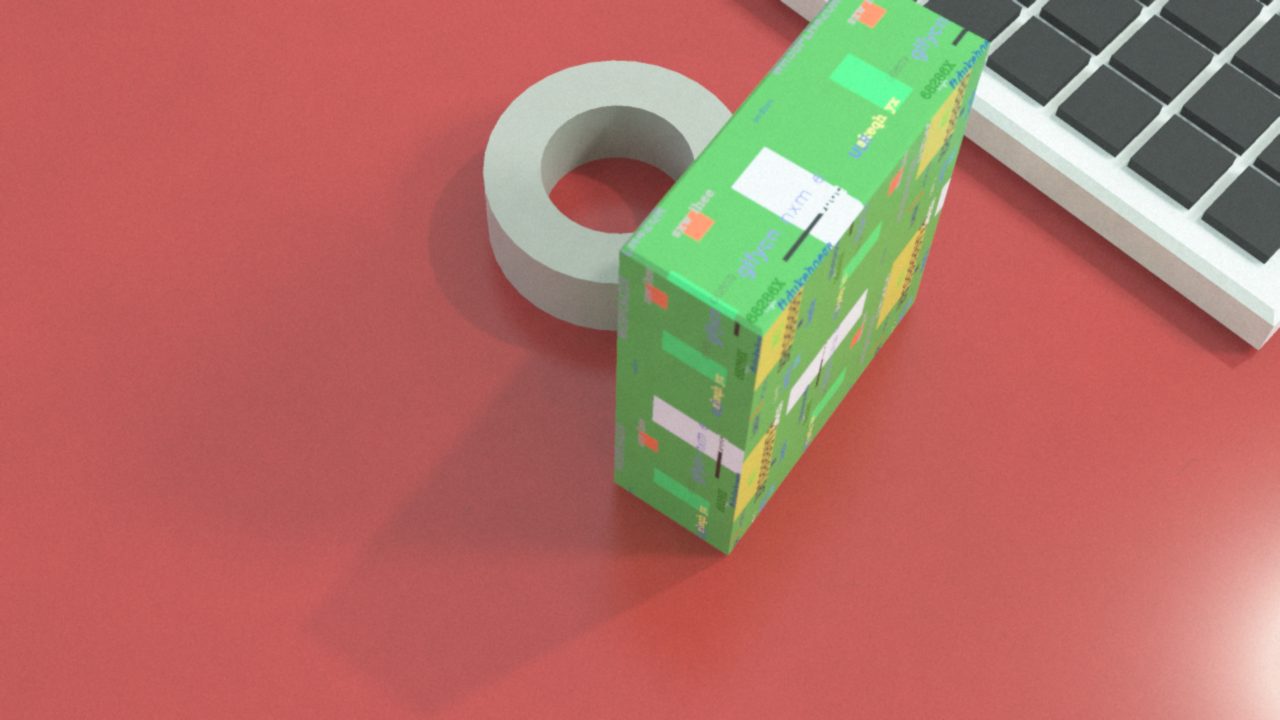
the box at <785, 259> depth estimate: 296 millimetres
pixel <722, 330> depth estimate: 297 millimetres
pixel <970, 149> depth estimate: 415 millimetres
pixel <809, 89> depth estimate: 312 millimetres
